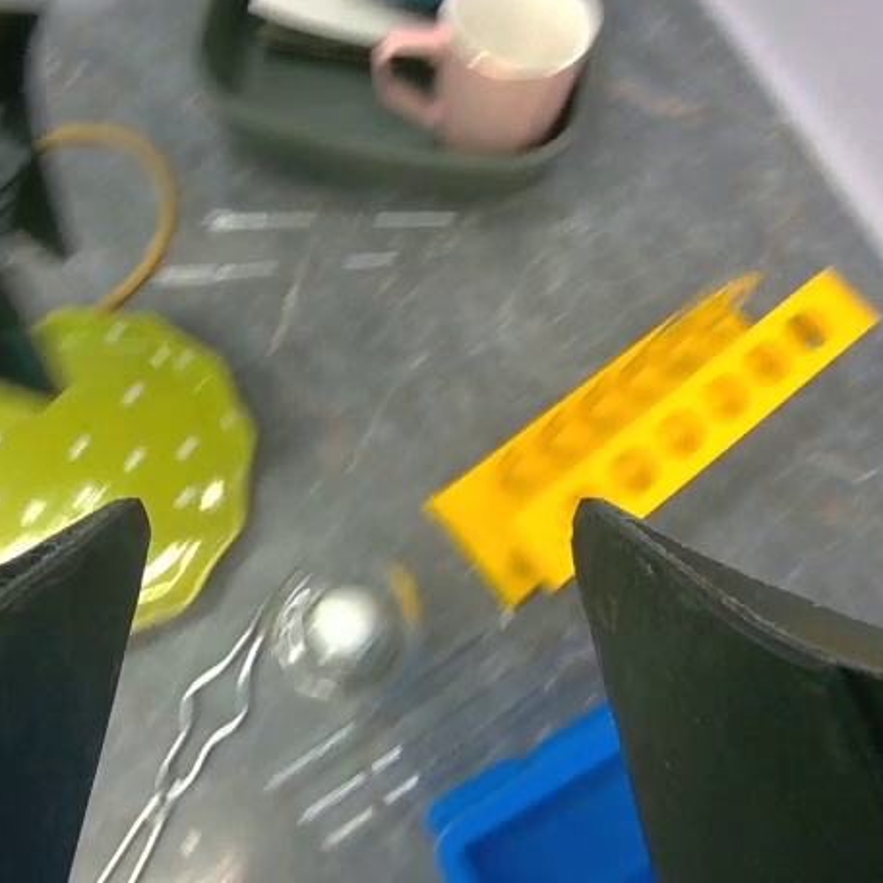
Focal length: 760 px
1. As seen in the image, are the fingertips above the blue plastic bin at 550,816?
yes
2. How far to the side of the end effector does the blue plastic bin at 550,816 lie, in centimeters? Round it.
right 10
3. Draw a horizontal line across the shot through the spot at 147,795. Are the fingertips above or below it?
above
